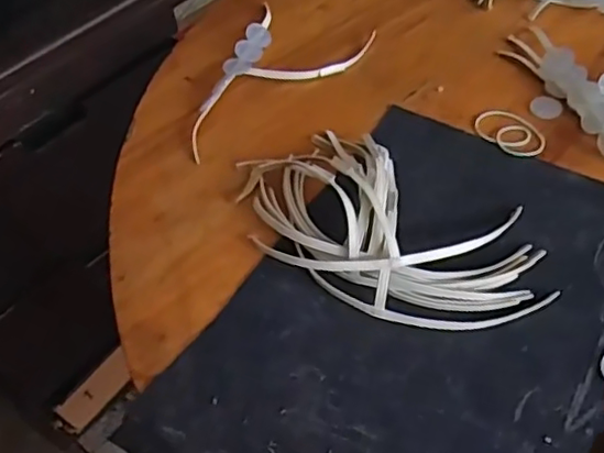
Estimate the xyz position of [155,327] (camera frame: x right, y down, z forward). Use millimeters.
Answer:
(-96, 66, 435)

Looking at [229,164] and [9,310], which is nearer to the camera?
[229,164]

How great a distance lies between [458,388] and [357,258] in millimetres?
103

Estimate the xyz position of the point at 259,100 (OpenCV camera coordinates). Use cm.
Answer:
(-3.7, -10.9, 57.3)

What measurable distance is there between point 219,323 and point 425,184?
181mm

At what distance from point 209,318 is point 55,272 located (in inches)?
17.19

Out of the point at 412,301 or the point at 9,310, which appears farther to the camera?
the point at 9,310

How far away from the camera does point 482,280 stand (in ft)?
1.428

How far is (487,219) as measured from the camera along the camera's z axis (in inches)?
18.40

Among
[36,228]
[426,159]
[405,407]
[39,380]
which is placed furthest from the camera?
[39,380]

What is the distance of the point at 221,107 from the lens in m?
0.566

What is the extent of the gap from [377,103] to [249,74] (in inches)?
4.70

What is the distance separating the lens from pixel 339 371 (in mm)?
405

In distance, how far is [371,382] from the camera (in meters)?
0.399

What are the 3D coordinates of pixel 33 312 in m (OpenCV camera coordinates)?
(-0.327, 0.105, 0.803)

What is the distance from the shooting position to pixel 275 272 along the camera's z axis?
0.455 m

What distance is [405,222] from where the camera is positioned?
0.453m

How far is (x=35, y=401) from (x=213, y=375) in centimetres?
59.9

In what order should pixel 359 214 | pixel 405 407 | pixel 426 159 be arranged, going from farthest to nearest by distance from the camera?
1. pixel 426 159
2. pixel 359 214
3. pixel 405 407

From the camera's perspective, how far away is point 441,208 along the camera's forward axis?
18.47 inches

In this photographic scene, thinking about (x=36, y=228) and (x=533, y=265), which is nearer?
(x=533, y=265)

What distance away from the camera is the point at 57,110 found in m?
0.709

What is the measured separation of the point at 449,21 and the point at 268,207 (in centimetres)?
28.5
